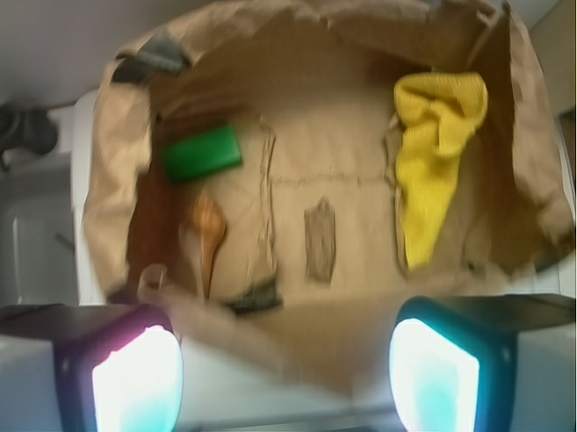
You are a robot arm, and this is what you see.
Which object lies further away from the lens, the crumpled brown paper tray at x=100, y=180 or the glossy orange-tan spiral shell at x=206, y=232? the glossy orange-tan spiral shell
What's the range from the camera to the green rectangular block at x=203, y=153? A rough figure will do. 10 in
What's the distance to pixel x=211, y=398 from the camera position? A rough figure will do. 9 in
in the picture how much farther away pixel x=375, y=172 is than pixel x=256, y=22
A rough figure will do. 4 in
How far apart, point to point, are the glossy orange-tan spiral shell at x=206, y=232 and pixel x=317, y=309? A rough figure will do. 4 in
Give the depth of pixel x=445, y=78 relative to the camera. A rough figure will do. 7 in
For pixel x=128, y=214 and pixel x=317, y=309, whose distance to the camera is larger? pixel x=317, y=309
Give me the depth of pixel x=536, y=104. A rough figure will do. 6 in
